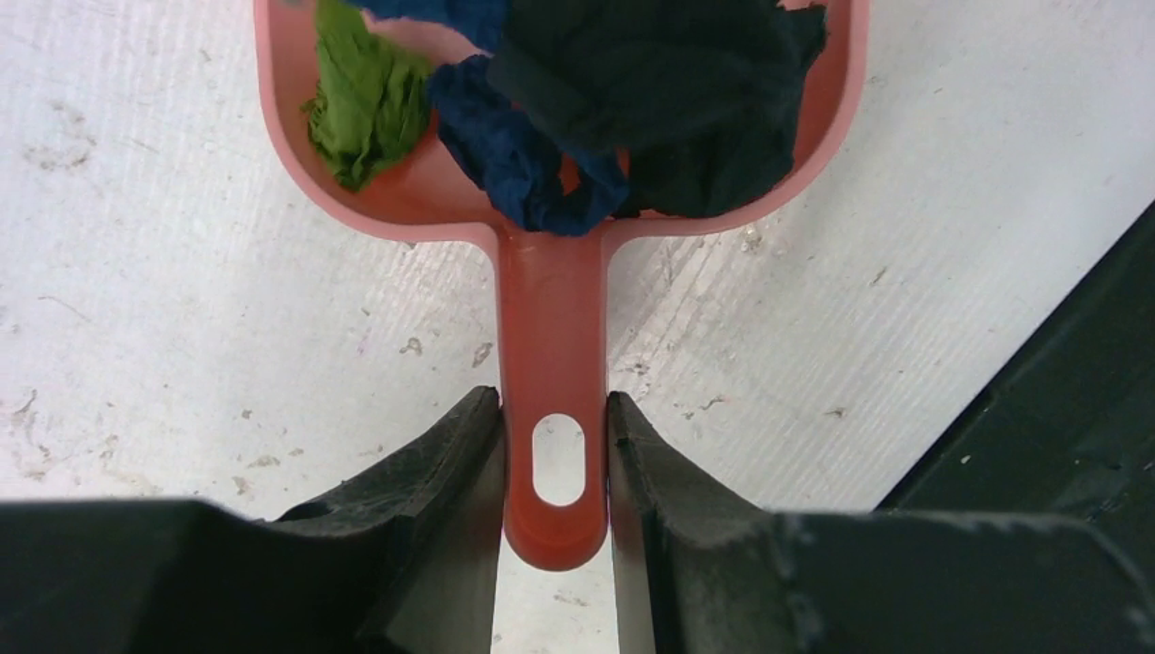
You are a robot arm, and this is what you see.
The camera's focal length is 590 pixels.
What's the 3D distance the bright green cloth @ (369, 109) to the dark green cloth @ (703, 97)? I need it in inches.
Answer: about 3.3 inches
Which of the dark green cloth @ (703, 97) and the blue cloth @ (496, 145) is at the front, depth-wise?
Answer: the dark green cloth
